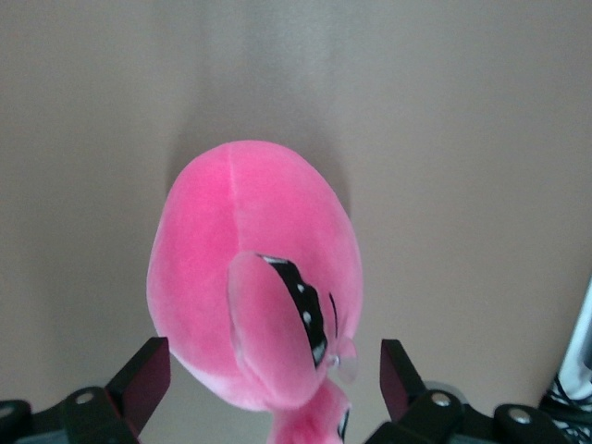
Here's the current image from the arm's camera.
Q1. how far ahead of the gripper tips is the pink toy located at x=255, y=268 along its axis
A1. 0.014 meters.

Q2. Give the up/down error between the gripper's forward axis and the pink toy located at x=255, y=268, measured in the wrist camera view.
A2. Up: 0.040 meters.

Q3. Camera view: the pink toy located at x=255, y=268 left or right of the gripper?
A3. Left.

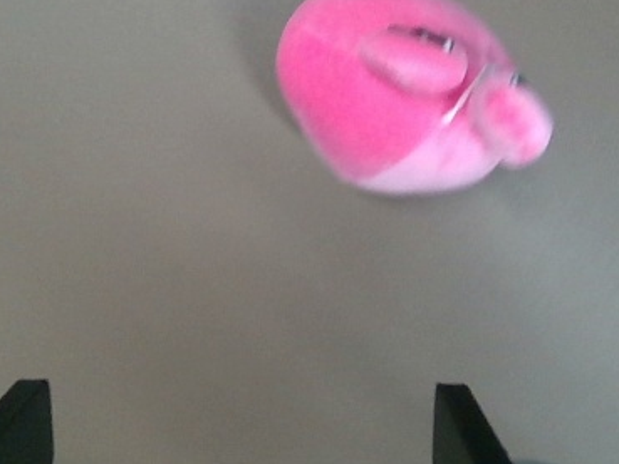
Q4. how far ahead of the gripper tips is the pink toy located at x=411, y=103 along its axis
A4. 0.215 meters.

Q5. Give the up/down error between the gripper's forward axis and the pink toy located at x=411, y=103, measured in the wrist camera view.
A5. Up: 0.086 meters.

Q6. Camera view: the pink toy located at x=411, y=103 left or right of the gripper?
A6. Right.

